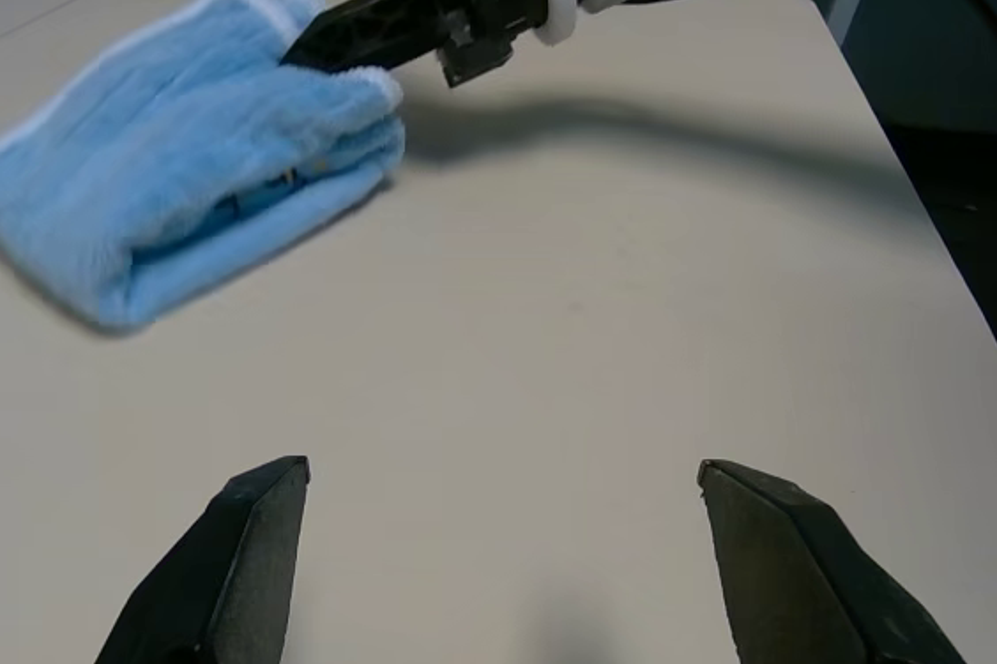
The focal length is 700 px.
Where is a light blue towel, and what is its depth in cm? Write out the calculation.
Location: (188, 154)
Endpoints: (12, 261), (319, 72)
Span in pixels = √((319 - 12)² + (261 - 72)²) = 361 px
Physical span ≈ 14.9 cm
Distance from the camera = focal length × physical span / span in pixels = 700 × 14.9 / 361 = 28.9 cm
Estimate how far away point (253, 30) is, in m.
0.306
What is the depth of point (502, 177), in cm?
34.5
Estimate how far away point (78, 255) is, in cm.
26.0
